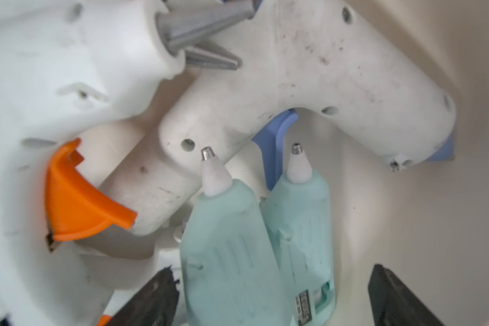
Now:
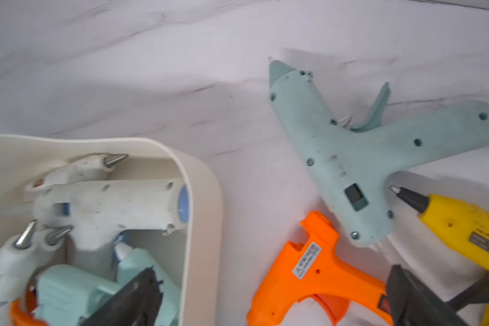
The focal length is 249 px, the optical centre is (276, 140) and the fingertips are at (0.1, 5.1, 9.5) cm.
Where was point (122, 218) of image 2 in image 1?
[356, 105]
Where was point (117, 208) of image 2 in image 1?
[366, 82]
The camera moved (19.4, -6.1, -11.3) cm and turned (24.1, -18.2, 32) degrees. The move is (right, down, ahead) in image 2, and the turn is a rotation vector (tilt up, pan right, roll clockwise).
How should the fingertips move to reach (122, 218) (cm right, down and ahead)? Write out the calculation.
Match in image 1: (356, 105)
Lens distortion: small
Corrected for the turn = (356, 105) rotated by (-24.1, 18.2, -32) degrees = (445, 142)
Shift in x = 445 - 122 = 323 px
Pixels from centre = 445 - 276 = 169 px
Depth = (focal length × move right - pixels from centre × move ahead) / shift = (249 × 19.4 - 169 × (-11.3)) / 323 = (4830.6 - (-1909.7)) / 323 = 6740.3 / 323 = 20.9 cm
Right of the camera ≈ -12.9 cm
Down from the camera ≈ 6.1 cm
Offset = (right, down, depth) - fingertips = (-12.9, 6.1, 20.9) - (0.1, 5.1, 9.5) = (-13.0, 1.0, 11.4) cm
Between the fingers? no
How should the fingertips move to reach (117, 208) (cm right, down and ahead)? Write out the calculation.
Match in image 1: (366, 82)
Lens distortion: small
Corrected for the turn = (366, 82) rotated by (-24.1, 18.2, -32) degrees = (436, 116)
Shift in x = 436 - 117 = 319 px
Pixels from centre = 436 - 276 = 160 px
Depth = (focal length × move right - pixels from centre × move ahead) / shift = (249 × 19.4 - 160 × (-11.3)) / 319 = (4830.6 - (-1808)) / 319 = 6638.6 / 319 = 20.8 cm
Right of the camera ≈ -13.3 cm
Down from the camera ≈ 5.3 cm
Offset = (right, down, depth) - fingertips = (-13.3, 5.3, 20.8) - (0.1, 5.1, 9.5) = (-13.4, 0.2, 11.3) cm
Between the fingers? no
